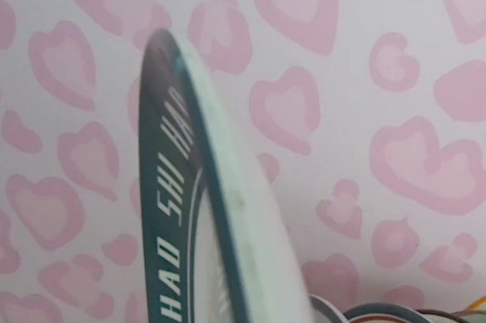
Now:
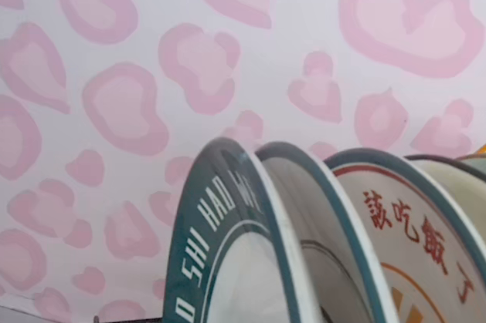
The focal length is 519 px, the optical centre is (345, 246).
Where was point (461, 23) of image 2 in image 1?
[473, 173]
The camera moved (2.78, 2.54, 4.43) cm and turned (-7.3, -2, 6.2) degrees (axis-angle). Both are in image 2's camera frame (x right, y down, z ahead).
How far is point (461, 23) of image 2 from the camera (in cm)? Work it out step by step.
In image 1: (473, 173)
Lens distortion: small, but non-square pixels can throw off triangulation
Depth: about 35.6 cm
